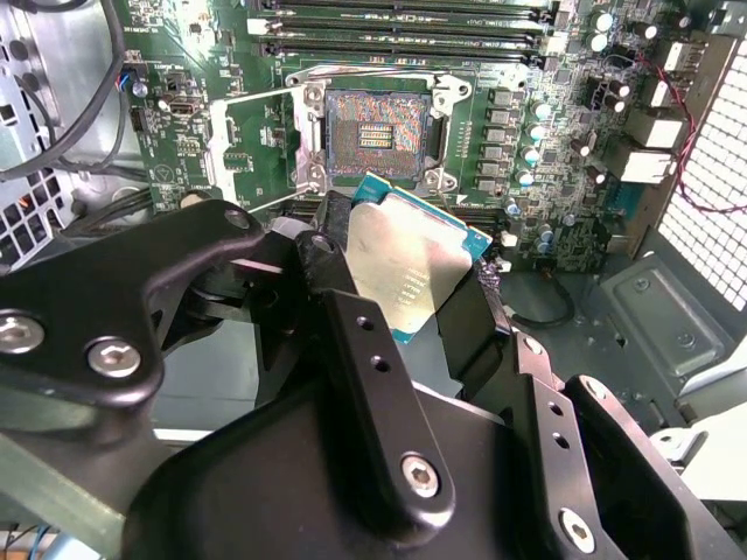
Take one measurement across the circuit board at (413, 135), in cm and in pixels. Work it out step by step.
Physical size ≈ 28.4 cm
Opposite edges: (138, 135), (620, 135)
Size in pixels = 620 − 138 = 482 px
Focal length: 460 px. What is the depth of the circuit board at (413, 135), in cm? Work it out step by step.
Distance = focal length × physical size ÷ size in pixels = 460 × 28.4 ÷ 482 = 27.1 cm
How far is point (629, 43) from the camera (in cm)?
23.9
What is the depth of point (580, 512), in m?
0.070
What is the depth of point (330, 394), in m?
0.078
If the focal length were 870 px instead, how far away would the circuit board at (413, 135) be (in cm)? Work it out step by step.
Distance = focal length × physical size ÷ size in pixels = 870 × 28.4 ÷ 482 = 51.3 cm
